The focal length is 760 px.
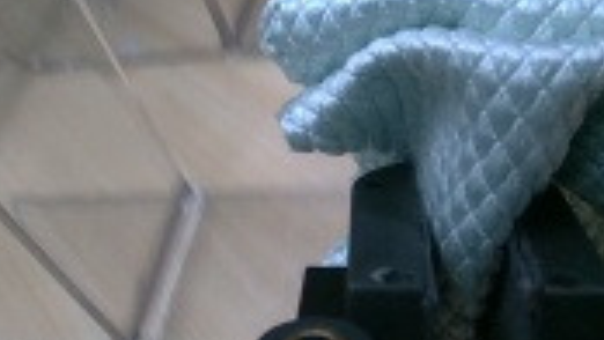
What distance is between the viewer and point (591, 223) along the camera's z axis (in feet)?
0.326

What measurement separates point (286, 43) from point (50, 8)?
216mm

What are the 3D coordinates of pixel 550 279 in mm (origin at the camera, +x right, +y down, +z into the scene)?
(24, 11, 72)

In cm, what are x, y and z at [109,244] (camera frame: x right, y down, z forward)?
(-5.1, 2.0, 20.8)

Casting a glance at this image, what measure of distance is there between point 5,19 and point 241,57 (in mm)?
105

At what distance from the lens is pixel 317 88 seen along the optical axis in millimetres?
97

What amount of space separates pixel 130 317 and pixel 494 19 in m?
0.134

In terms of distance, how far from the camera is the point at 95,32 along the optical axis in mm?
271

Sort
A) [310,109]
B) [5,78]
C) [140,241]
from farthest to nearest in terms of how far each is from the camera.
[5,78] > [140,241] > [310,109]

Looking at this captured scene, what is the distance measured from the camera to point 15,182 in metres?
0.234

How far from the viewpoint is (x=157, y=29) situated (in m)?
0.264

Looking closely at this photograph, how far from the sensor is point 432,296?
0.247ft

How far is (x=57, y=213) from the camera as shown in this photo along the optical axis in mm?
221

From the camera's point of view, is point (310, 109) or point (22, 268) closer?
point (310, 109)

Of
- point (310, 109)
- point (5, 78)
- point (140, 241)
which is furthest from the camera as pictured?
point (5, 78)

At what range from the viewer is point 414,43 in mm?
86

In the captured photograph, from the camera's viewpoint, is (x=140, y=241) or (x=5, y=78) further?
(x=5, y=78)

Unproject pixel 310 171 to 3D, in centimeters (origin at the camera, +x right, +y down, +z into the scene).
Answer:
(0.3, 0.0, 20.5)

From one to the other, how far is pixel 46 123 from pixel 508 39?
7.56 inches

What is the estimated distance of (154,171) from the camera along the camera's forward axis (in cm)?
22.1

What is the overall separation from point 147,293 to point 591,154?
0.433 feet

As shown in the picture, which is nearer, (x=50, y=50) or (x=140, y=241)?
(x=140, y=241)
